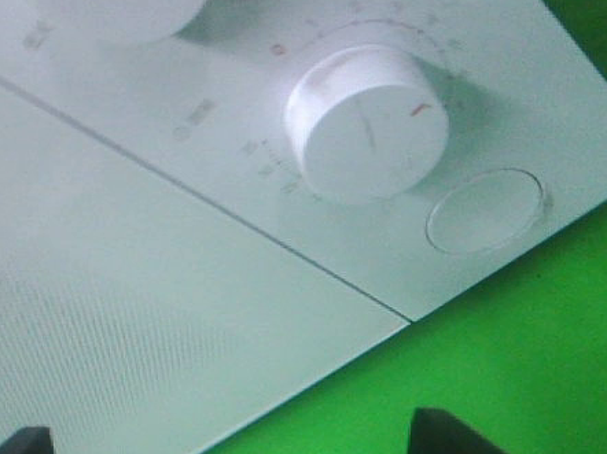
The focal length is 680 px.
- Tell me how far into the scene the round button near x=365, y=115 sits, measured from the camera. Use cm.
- 15.5 centimeters
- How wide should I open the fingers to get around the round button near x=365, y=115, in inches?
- 1.4 inches
